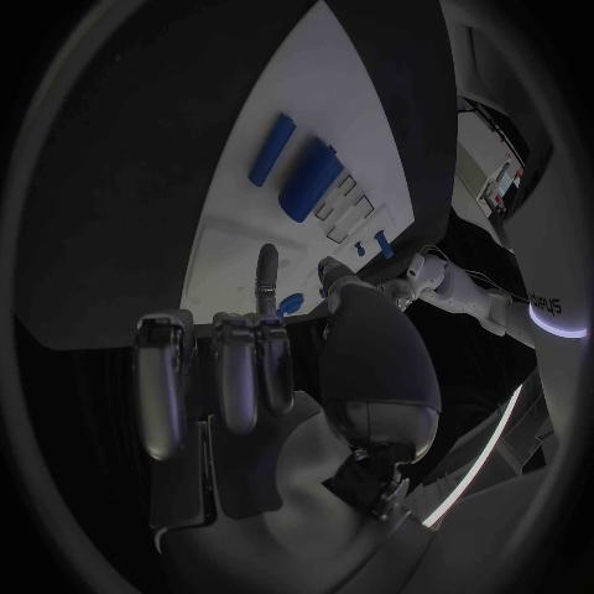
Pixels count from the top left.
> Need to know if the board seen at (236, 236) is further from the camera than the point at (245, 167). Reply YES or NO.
YES
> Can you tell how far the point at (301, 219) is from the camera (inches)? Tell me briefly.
The camera is separated from the point at (301, 219) by 6.1in.
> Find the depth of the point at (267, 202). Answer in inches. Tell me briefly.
The point at (267, 202) appears at a camera distance of 6.4in.
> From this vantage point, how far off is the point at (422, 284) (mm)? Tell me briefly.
The camera sees the point at (422, 284) at a depth of 431mm.
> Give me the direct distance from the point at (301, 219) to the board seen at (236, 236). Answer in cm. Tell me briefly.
As the crow flies, the point at (301, 219) to the board seen at (236, 236) is 6.8cm.
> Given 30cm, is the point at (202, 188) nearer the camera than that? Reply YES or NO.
YES
